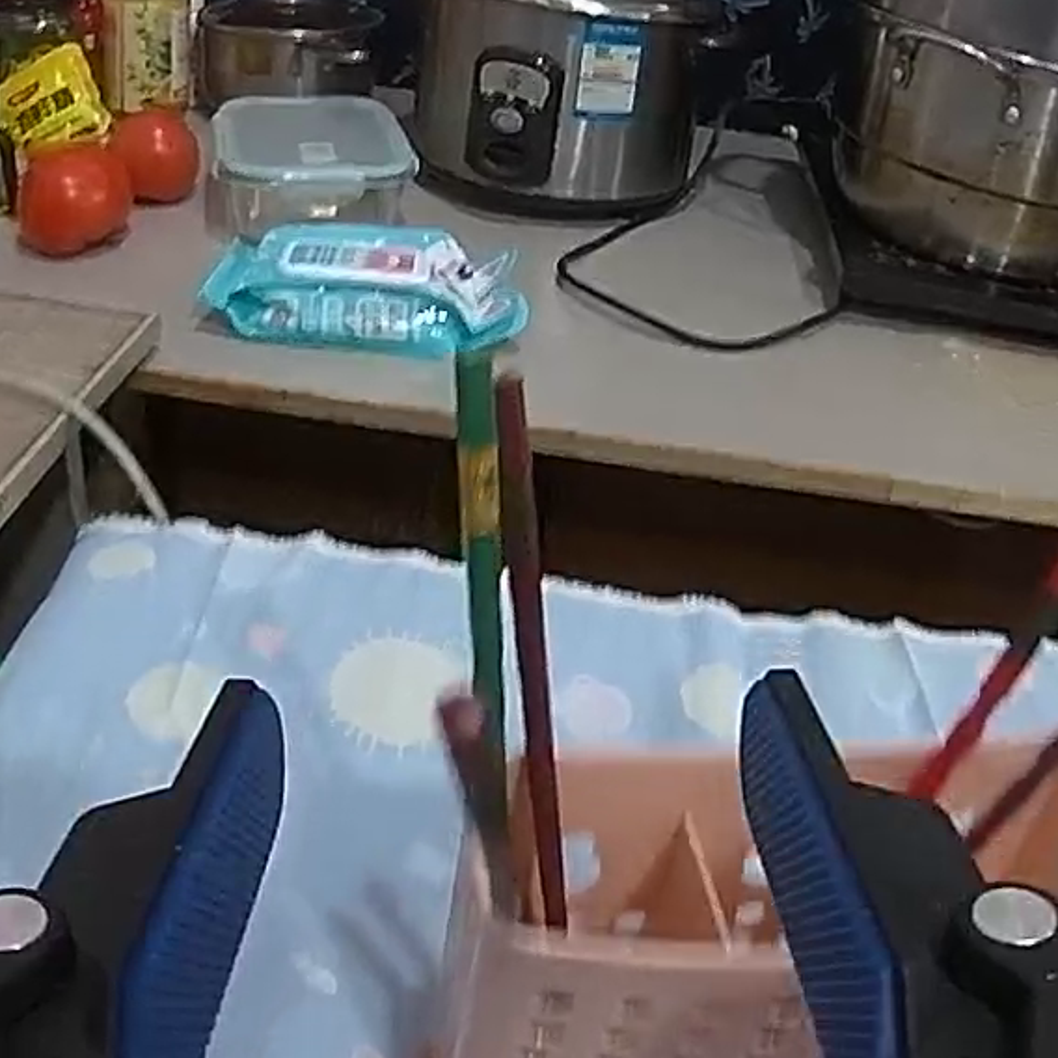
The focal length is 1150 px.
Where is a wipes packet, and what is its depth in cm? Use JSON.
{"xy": [362, 297], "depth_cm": 70.5}
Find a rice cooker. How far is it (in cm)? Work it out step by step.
Location: (569, 49)
Opposite edges: (421, 30), (695, 70)
Size in the image = sqrt((695 - 421)^2 + (70 - 30)^2) = 277 px
True size ≈ 22.5 cm
Distance = focal length * true size / size in the image = 1150 * 22.5 / 277 = 93.4 cm
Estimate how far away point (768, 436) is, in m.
0.670
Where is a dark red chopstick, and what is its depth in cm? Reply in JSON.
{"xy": [528, 660], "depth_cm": 26.0}
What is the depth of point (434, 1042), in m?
0.310
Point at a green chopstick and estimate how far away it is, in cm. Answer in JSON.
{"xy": [483, 569], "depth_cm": 25.0}
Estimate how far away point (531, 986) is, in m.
0.233
